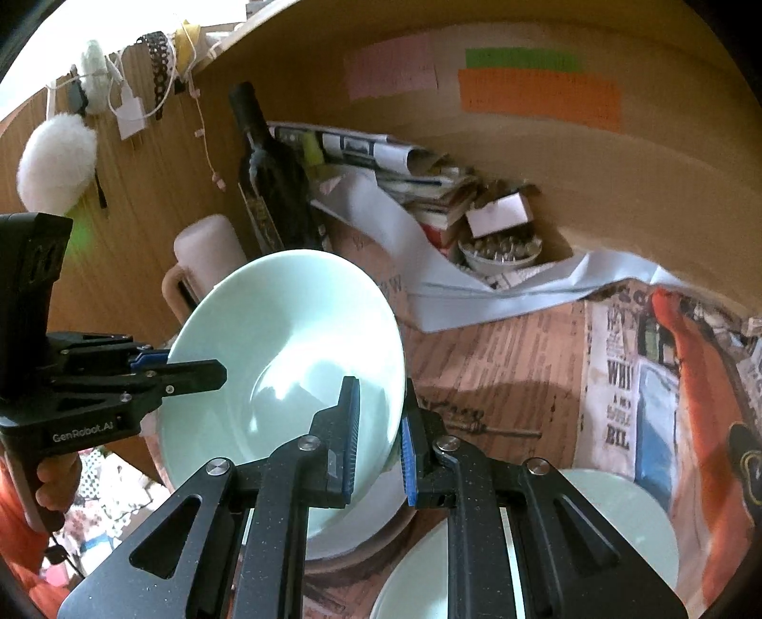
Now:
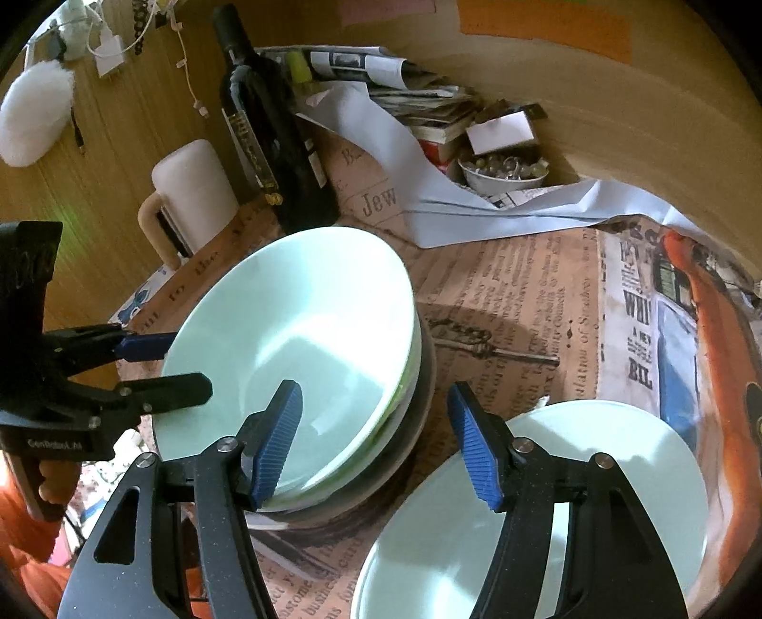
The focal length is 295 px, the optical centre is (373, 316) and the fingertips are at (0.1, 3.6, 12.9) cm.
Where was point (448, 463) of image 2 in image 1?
[441, 523]
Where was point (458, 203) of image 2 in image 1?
[458, 286]
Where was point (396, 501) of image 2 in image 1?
[402, 552]
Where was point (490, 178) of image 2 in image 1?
[488, 261]
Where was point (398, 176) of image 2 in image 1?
[403, 260]
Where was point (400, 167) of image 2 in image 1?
[405, 252]
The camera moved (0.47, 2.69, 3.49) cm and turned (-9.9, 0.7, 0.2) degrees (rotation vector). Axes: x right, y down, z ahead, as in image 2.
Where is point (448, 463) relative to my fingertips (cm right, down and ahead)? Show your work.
Match in image 1: (441, 523)
Lens distortion: too large to triangulate
Estimated depth ≈ 11.1 cm
Right of the camera ≈ 3.2 cm
Down from the camera ≈ 6.2 cm
From the fingertips = (right, down, depth) − fingertips = (3.2, 6.2, 11.1) − (0.1, 3.6, 12.9) = (3.1, 2.6, -1.8) cm
Is that point where the fingertips would close? no
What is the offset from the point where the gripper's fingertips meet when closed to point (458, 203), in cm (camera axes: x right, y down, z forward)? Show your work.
Match in image 1: (458, 286)
Lens distortion: too large to triangulate
Estimated depth ≈ 27.7 cm
Right of the camera ≈ 8.8 cm
Down from the camera ≈ -11.5 cm
From the fingertips = (right, down, depth) − fingertips = (8.8, -11.5, 27.7) − (0.1, 3.6, 12.9) = (8.7, -15.1, 14.8) cm
Is that point where the fingertips would close? no
